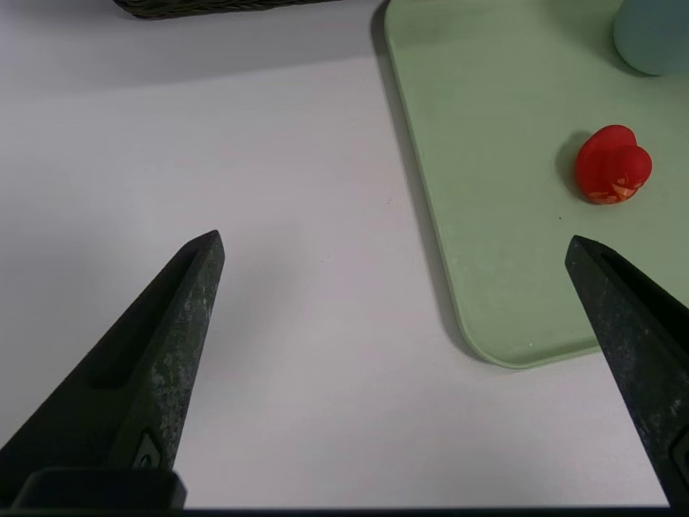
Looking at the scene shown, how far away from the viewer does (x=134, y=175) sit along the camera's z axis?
0.29 meters

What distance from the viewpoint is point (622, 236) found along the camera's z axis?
11.83 inches

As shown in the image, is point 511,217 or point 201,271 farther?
point 511,217

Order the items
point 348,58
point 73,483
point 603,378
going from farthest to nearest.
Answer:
point 348,58, point 603,378, point 73,483

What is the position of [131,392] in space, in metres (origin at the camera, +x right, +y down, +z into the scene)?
(-0.034, 0.021, 0.074)

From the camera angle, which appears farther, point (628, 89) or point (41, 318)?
point (628, 89)

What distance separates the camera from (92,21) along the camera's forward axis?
0.31m

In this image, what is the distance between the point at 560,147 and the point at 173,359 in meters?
0.30

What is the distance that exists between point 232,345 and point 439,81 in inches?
8.74

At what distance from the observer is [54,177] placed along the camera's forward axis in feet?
0.94

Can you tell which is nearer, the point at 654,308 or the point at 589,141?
the point at 654,308

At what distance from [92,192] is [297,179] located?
125 mm

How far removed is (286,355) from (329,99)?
0.17 metres

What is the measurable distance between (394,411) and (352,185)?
14.1 centimetres

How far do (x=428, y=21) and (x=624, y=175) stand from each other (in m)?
0.17

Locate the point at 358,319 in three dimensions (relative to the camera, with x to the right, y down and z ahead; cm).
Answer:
(0.9, 3.6, 27.8)

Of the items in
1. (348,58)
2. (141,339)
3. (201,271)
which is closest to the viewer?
(141,339)

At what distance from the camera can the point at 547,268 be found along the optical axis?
292 millimetres

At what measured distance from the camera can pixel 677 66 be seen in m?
0.31

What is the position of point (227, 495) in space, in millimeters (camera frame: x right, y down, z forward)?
(-64, 129, 251)

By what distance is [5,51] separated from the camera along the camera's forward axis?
0.997 ft

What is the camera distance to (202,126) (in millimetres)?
301

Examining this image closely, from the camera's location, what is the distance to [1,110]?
0.965ft
